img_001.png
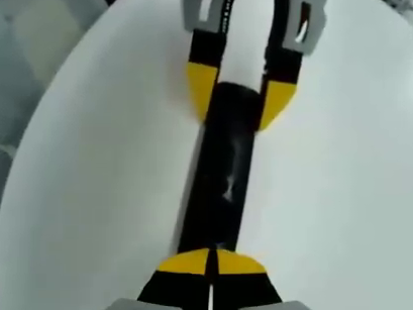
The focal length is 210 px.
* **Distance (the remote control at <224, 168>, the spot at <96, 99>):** 12.9 cm.
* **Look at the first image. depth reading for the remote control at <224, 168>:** 14.3 cm.
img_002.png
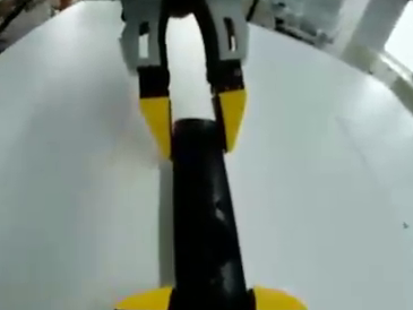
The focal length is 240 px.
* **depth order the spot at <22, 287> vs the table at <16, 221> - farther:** The table at <16, 221>.
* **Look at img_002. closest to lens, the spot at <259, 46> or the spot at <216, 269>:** The spot at <216, 269>.
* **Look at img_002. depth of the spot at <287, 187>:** 21.1 cm.
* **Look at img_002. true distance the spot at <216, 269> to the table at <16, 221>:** 14.0 cm.
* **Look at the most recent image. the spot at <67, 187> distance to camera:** 15.5 cm.
